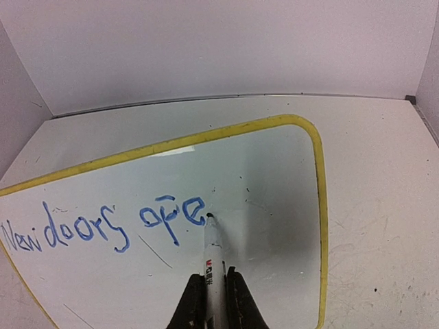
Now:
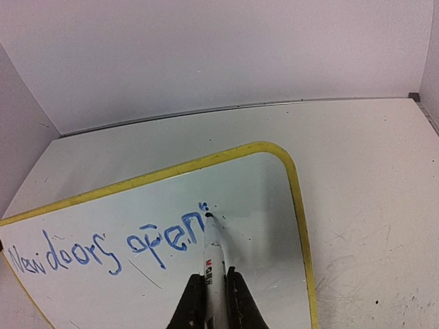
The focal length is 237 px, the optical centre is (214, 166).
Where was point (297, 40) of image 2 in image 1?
[302, 34]
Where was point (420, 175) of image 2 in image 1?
[416, 173]
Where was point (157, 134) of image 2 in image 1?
[155, 118]
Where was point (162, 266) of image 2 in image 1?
[176, 243]
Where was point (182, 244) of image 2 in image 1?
[201, 218]
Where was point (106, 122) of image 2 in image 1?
[101, 104]
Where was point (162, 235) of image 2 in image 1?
[179, 207]
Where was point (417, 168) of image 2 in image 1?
[413, 165]
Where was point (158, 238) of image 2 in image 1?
[174, 211]
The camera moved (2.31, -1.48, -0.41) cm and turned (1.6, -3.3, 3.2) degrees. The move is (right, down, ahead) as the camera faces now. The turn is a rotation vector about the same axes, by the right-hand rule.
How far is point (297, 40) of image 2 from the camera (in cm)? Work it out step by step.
Match in image 1: (302, 34)
Lens distortion: too large to triangulate
Estimated depth ≈ 41.6 cm
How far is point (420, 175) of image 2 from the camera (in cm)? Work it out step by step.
Match in image 1: (416, 173)
Lens distortion: too large to triangulate
Estimated depth ≈ 28.1 cm
